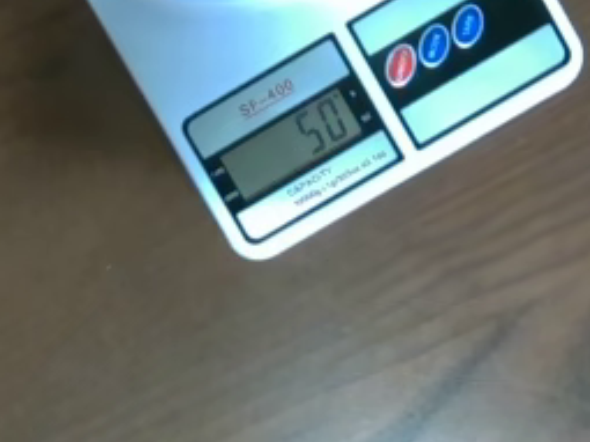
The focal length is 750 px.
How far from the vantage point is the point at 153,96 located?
0.936 ft

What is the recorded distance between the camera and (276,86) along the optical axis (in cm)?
29.0

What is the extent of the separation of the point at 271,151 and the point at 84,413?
5.06 inches

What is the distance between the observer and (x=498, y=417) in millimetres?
300

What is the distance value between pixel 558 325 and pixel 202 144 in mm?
154

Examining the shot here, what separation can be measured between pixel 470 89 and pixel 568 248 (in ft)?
0.240

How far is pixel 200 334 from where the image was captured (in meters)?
0.299

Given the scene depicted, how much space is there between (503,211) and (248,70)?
0.114 m

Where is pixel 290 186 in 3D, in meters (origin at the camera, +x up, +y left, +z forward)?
(0.013, 0.003, 0.290)

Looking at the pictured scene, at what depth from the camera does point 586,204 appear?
0.311 metres

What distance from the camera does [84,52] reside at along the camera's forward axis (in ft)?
1.017

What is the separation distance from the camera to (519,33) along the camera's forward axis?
300 mm

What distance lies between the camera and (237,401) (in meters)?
0.296

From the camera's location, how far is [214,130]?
11.31 inches

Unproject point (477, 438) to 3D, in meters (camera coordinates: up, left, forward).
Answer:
(-0.085, -0.070, 0.299)

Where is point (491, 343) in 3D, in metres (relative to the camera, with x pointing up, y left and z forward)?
(-0.048, -0.075, 0.303)

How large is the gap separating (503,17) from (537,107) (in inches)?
1.55

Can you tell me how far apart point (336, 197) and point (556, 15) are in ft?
0.347
